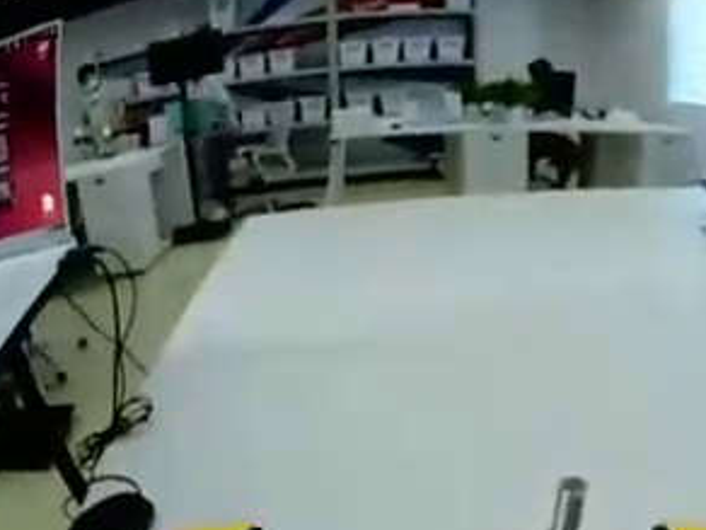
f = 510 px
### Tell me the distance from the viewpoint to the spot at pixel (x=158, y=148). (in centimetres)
Approximately 390.6 cm.

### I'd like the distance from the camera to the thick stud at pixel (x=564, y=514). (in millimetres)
About 275 mm.

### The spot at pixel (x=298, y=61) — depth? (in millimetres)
Depth: 5440 mm.

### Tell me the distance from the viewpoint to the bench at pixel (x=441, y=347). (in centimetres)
Maybe 58.1 cm.

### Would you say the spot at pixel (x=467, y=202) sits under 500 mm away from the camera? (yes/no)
no

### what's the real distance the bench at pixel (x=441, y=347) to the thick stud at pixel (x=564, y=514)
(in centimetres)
I get 31.4 cm.

